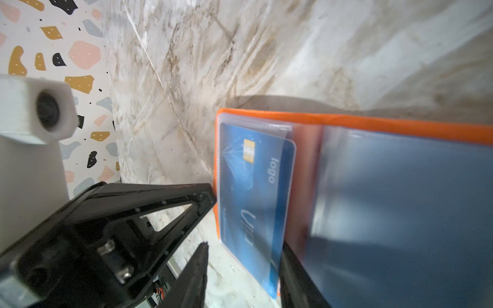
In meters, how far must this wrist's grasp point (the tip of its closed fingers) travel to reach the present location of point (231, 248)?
0.03

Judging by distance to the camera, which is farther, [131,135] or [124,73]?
[131,135]

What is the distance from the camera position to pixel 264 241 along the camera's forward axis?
0.310ft

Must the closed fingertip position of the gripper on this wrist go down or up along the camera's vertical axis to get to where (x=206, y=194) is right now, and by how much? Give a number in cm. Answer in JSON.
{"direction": "up", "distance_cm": 2.3}

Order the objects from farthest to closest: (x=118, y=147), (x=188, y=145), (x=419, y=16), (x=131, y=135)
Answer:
(x=118, y=147) → (x=131, y=135) → (x=188, y=145) → (x=419, y=16)

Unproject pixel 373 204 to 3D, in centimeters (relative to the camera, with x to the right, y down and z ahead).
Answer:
(4.9, 1.8, 6.6)

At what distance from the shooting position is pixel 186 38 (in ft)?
0.50

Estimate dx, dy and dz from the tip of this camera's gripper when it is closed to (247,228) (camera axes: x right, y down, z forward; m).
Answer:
(0.004, -0.008, 0.009)

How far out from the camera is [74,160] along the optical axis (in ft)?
1.43

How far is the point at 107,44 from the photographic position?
1.175 ft

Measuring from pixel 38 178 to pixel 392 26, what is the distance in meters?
0.18

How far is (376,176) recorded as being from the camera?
6.4 cm

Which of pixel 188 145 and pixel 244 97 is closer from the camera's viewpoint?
pixel 244 97

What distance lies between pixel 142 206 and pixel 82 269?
0.04m

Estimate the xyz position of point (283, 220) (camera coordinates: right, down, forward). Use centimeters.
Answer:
(1.9, 3.0, 8.3)

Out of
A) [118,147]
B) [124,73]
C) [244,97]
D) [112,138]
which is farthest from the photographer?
[112,138]

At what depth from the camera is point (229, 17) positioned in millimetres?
114

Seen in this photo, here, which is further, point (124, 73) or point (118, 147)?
point (118, 147)

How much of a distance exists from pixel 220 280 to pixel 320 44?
194mm

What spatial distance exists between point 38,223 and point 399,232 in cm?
18.1

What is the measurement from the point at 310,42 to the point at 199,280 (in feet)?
0.37

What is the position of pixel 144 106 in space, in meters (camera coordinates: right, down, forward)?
(-0.144, -0.063, 0.251)

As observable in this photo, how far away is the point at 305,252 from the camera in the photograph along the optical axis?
0.09 meters

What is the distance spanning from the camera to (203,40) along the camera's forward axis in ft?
0.45

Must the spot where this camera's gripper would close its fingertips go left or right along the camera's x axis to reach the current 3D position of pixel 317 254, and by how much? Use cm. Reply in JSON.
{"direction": "right", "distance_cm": 3.7}

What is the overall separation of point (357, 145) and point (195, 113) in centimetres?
13.1

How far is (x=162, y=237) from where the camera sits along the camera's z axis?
0.430ft
